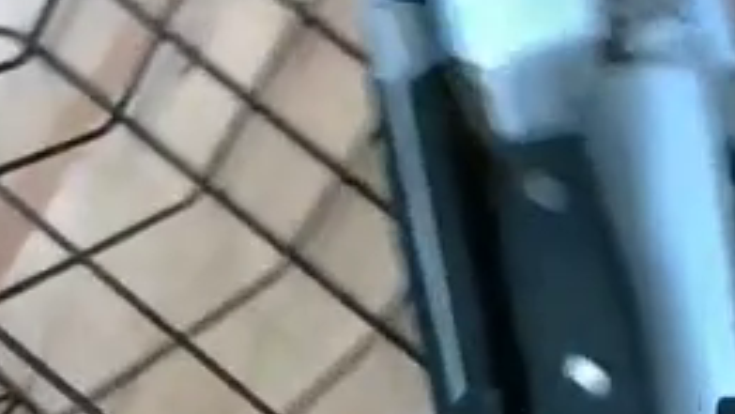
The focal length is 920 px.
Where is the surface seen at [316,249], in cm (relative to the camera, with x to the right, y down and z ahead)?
(-1.1, 1.0, 22.5)

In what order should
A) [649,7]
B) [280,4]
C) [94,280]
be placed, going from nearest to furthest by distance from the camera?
[649,7]
[280,4]
[94,280]

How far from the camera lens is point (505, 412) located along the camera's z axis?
18.9cm

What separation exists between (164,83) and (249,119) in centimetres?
2.3

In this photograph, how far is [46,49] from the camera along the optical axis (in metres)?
0.246

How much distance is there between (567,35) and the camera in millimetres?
174

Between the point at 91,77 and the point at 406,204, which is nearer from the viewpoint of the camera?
the point at 406,204

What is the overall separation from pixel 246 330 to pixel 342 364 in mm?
27

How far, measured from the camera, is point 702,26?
16.9 centimetres

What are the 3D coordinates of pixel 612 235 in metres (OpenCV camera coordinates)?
(0.048, 0.005, 0.174)

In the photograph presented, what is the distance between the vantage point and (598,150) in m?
0.174

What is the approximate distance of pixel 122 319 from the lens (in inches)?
9.92

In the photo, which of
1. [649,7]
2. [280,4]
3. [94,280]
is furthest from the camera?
[94,280]

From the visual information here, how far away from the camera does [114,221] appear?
0.247 metres

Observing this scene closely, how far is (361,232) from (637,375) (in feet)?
0.247

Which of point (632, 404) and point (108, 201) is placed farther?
point (108, 201)

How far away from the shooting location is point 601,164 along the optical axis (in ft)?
0.571

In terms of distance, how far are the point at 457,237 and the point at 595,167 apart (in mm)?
31

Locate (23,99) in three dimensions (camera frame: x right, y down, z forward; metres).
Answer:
(-0.085, -0.026, 0.251)

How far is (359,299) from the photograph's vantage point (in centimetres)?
22.3

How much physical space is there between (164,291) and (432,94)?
3.93 inches

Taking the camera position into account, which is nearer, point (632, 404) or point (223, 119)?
point (632, 404)

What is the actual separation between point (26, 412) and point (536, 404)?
0.511 ft
